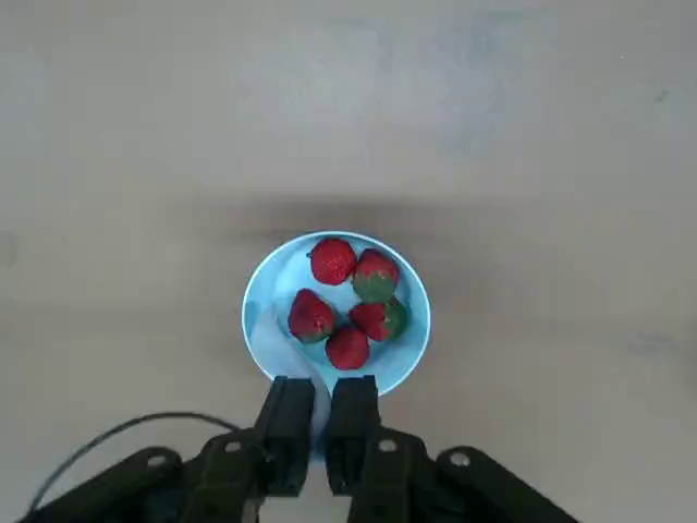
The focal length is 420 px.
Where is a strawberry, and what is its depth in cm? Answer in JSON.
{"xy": [310, 320], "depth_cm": 28.6}
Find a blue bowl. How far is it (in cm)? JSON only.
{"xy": [284, 272], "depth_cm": 29.3}
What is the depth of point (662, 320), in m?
0.317
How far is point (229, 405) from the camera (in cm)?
33.8
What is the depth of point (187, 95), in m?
0.274
